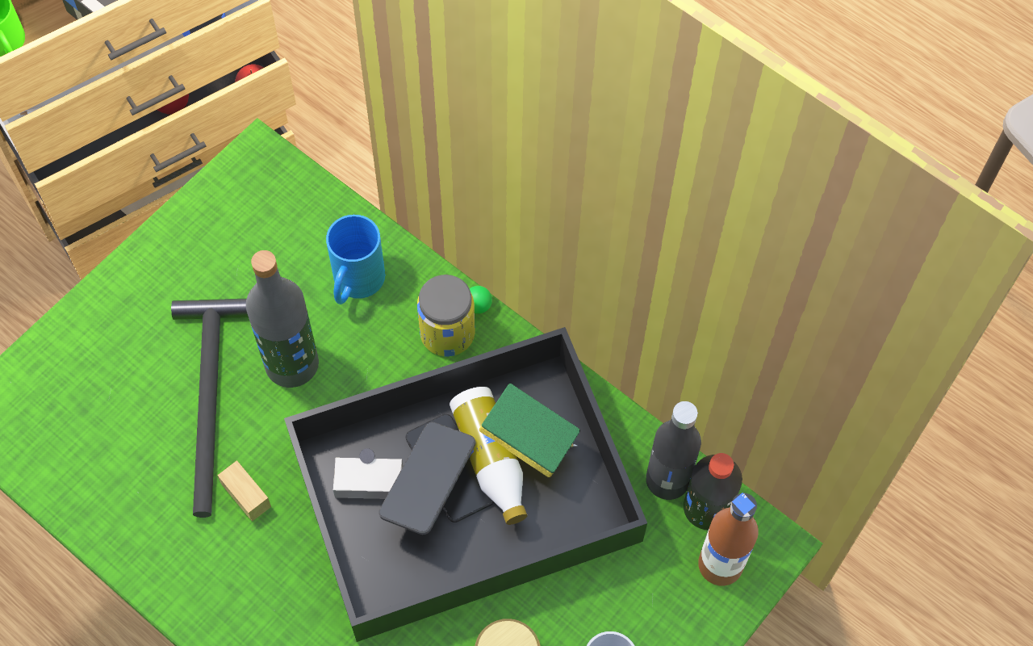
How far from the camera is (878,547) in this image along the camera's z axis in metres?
2.978

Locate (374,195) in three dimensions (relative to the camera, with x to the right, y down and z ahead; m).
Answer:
(-0.289, -0.261, 3.299)

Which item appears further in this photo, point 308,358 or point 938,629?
point 938,629

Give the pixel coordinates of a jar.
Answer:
[446, 315]

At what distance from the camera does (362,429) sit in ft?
7.287

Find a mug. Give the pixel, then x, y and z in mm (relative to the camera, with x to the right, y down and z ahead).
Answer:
(353, 245), at (-234, -111, 2319)

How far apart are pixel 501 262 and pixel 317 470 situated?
0.758 metres

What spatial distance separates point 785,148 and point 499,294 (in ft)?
3.491

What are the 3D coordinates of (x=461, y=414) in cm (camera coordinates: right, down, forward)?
(-7.4, 12.3, 217.5)

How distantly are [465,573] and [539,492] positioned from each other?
150 millimetres

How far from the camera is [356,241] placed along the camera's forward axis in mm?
2310

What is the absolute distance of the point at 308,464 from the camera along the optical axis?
86.54 inches

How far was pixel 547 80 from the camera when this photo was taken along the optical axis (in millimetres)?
2252

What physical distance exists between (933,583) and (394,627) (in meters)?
1.255

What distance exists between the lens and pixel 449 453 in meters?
2.139

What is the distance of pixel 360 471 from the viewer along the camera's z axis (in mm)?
2162

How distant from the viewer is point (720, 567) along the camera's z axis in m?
2.066

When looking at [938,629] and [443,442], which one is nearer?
[443,442]
